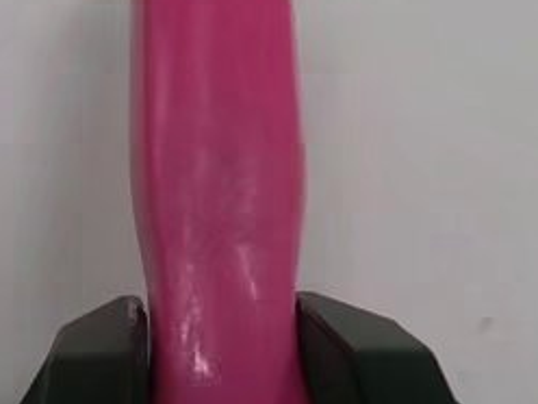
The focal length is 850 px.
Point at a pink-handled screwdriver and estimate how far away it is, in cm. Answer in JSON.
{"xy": [218, 118], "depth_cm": 9.8}
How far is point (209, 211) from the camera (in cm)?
9.4
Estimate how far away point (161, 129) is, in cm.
9.9
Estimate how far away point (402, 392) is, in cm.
7.3
